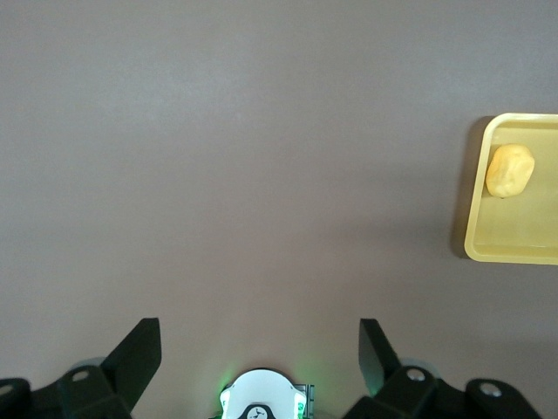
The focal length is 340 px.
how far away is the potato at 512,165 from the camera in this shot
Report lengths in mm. 559
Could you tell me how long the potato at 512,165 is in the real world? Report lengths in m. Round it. 0.09
